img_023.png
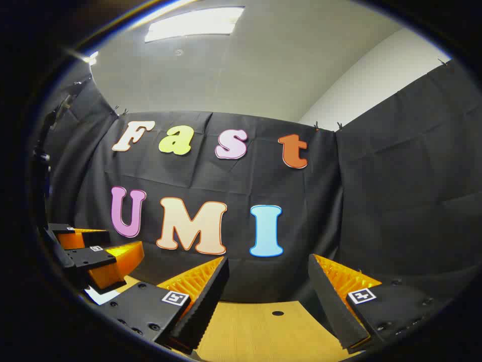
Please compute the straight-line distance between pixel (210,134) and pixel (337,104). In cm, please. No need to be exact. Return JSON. {"result_cm": 126}
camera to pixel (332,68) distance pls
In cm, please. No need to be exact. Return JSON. {"result_cm": 117}
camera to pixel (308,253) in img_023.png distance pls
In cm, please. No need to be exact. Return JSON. {"result_cm": 65}
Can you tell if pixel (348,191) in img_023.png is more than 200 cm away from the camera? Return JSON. {"result": false}
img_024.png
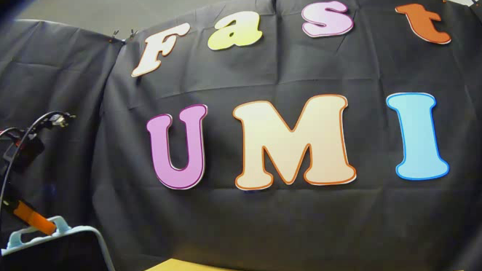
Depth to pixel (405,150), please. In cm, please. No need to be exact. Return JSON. {"result_cm": 52}
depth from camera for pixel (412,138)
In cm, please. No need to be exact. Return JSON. {"result_cm": 52}
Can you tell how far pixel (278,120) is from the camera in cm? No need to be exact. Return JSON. {"result_cm": 71}
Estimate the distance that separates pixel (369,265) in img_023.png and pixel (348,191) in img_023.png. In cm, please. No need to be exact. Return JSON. {"result_cm": 47}
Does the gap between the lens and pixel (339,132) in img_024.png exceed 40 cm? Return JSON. {"result": true}
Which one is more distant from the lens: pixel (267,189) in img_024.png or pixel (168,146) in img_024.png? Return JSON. {"result": "pixel (168,146) in img_024.png"}
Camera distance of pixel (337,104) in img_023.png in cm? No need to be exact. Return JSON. {"result_cm": 120}
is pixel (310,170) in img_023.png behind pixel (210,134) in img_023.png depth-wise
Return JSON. {"result": false}
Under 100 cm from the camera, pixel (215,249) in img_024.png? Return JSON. {"result": true}
